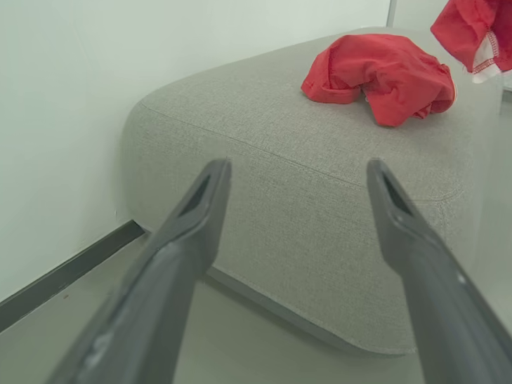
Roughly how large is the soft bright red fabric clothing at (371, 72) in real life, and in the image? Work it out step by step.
Actual size ≈ 20.6 cm
Edges: (318, 54), (453, 102)
Size in the image = √((453 − 318)² + (102 − 54)²) = 143 px
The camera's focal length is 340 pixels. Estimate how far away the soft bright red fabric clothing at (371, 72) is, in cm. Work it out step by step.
Depth = focal length × actual size / size in the image = 340 × 20.6 / 143 = 49.0 cm
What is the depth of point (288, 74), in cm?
62.0
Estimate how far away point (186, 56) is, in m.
0.69
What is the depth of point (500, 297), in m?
0.66
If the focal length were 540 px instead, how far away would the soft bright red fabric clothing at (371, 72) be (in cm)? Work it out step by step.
Depth = focal length × actual size / size in the image = 540 × 20.6 / 143 = 77.8 cm
